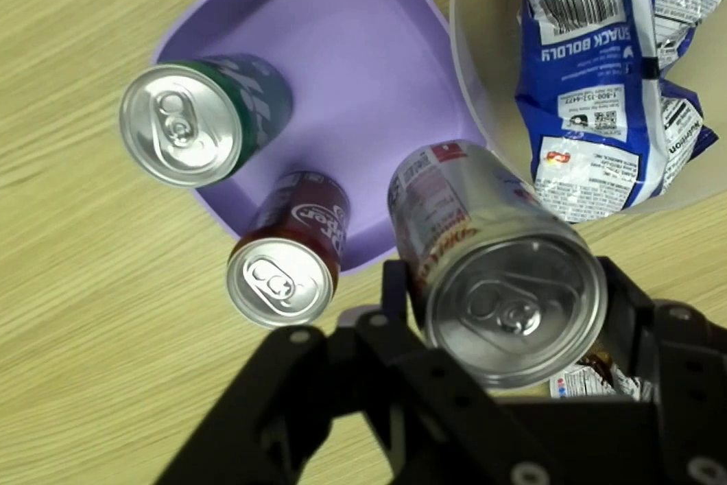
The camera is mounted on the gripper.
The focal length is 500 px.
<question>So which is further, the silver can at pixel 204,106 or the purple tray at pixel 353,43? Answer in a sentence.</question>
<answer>Of the two, the silver can at pixel 204,106 and the purple tray at pixel 353,43, the farther is the purple tray.</answer>
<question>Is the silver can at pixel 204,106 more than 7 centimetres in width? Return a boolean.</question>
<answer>False</answer>
